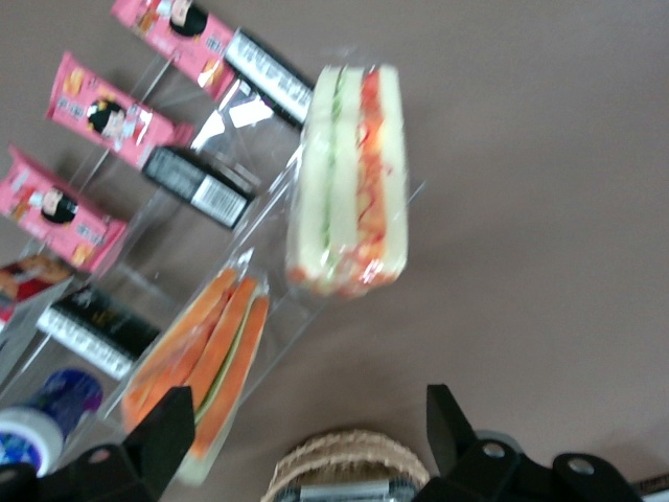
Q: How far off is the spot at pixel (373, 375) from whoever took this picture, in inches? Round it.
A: 19 in
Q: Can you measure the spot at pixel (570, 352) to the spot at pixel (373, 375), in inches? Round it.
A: 9 in
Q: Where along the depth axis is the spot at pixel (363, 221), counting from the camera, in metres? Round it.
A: 0.19 m
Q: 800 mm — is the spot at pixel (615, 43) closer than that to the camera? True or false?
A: true
